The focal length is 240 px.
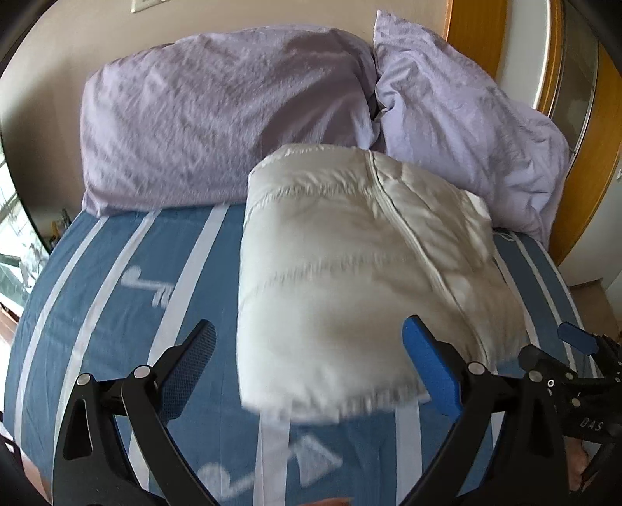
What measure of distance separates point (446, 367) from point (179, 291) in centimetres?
30.3

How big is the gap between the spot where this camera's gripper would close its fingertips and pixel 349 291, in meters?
0.042

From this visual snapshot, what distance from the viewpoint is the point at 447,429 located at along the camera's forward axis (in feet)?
0.611

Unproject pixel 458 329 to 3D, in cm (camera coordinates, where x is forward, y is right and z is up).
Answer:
(14.8, 10.9, -5.6)

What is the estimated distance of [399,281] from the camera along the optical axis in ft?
0.552

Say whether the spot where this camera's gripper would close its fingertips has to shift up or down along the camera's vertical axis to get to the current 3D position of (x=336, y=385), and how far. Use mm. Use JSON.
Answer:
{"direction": "down", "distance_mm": 46}

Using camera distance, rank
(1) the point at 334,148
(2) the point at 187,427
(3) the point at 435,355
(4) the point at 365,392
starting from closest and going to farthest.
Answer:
(3) the point at 435,355 < (4) the point at 365,392 < (2) the point at 187,427 < (1) the point at 334,148

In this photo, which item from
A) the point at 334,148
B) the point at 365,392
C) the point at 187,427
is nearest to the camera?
the point at 365,392

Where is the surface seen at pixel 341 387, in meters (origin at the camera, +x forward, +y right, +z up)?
(0.131, 0.018, -0.082)

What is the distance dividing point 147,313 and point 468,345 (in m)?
0.344

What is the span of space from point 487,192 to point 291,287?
0.435 metres

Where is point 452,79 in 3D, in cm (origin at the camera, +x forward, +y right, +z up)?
(28.5, 24.9, 31.0)

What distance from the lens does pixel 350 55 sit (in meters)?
0.308

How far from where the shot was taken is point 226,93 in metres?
0.287

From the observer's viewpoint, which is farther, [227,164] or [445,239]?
[227,164]

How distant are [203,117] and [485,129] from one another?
485mm

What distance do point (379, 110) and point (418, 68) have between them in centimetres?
12.4

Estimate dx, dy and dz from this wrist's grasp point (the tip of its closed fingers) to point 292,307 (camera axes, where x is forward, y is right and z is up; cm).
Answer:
(3.3, -1.3, -0.2)

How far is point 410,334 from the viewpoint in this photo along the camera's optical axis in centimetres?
10.6

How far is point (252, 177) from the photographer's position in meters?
0.288

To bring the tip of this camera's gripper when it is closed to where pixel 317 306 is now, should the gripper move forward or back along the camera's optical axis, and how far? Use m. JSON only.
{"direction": "forward", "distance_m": 0.028}

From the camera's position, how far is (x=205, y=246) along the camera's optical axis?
33.5 centimetres

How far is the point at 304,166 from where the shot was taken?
254mm

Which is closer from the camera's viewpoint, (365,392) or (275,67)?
(365,392)

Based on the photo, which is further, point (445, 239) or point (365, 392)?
point (445, 239)

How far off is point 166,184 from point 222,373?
1.059 ft

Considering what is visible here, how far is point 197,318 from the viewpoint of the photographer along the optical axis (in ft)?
0.838
